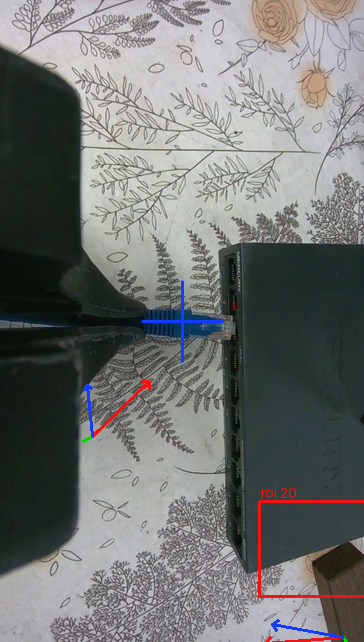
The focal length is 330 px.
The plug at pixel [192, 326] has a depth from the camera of 5.4 in.
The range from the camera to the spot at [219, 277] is 6.6 in.
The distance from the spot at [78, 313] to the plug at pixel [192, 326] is 2.7 in.
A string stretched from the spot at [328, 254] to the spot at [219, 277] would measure 2.1 in.
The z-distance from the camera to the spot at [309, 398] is 6.3 in.
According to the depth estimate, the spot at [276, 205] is 6.9 in from the camera.
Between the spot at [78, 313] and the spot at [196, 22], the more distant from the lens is the spot at [196, 22].
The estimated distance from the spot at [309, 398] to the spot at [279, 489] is 1.8 in.
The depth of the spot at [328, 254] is 6.2 in.
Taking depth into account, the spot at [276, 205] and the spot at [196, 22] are 3.7 in apart.
